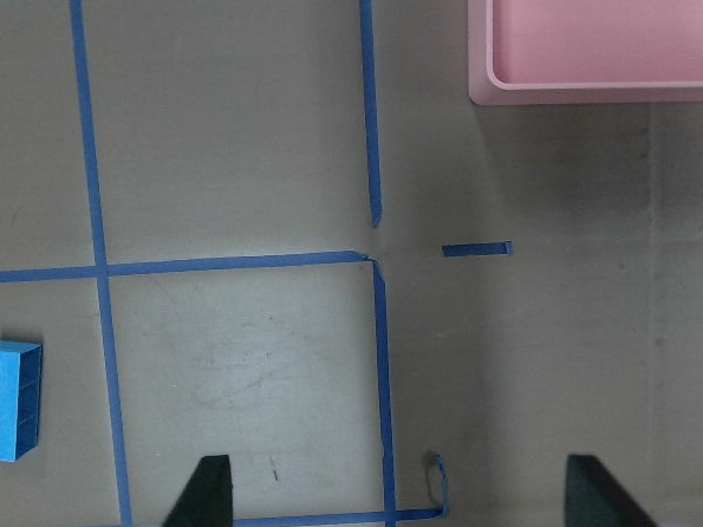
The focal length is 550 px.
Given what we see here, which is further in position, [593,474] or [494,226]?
[494,226]

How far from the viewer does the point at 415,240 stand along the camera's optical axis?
18.59 inches

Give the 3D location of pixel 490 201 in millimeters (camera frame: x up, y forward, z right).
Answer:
(53, 468, 119)

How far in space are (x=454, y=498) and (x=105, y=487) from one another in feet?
1.03

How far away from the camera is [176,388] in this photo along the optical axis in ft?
1.60

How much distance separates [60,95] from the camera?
0.46m

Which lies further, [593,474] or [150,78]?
[150,78]

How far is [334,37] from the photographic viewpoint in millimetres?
457

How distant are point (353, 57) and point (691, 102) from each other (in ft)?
0.94

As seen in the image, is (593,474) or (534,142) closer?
(593,474)

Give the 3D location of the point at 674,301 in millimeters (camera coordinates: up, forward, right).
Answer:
(-34, 475, 283)

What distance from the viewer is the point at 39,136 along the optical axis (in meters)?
0.47

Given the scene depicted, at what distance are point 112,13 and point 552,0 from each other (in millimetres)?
363

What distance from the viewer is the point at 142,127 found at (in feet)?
1.53

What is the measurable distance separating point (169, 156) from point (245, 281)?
0.12 metres

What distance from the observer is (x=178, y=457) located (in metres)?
0.49

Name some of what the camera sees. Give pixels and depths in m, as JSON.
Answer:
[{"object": "blue brick", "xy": [8, 401], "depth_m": 0.457}]

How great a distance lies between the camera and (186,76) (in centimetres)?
46.2
